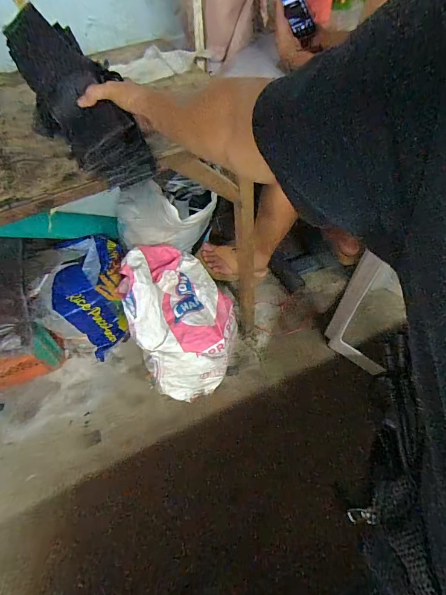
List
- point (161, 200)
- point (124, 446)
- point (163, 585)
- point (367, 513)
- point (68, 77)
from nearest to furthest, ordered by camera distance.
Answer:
point (367, 513) < point (68, 77) < point (163, 585) < point (161, 200) < point (124, 446)

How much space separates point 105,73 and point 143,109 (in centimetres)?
12.5

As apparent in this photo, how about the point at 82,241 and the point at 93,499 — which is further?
the point at 82,241

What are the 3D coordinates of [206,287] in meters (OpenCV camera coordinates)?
(-0.047, -0.030, 1.022)

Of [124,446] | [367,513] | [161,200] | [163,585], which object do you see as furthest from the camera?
[124,446]

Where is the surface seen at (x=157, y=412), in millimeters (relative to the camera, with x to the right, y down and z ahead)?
(-200, 360, 1106)

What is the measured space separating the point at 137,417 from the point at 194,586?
560mm

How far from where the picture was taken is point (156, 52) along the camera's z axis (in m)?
0.828

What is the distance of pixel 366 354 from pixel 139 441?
0.744 meters

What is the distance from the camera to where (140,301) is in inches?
37.36

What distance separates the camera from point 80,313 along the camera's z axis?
1028 millimetres

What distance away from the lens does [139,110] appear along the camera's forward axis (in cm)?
50.0

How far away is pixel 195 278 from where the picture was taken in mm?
1052

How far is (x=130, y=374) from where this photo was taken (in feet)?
3.895

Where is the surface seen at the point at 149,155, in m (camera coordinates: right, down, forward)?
(-0.111, -0.216, 0.529)

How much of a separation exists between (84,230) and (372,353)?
1037 mm

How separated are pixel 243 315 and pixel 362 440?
1.834ft

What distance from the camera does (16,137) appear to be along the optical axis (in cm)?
67.9

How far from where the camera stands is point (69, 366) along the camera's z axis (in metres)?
1.204

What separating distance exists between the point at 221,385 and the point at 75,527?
1.749 feet

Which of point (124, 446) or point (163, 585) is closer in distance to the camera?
point (163, 585)

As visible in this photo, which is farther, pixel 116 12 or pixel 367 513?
pixel 116 12

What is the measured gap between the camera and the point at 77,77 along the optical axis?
1.750ft
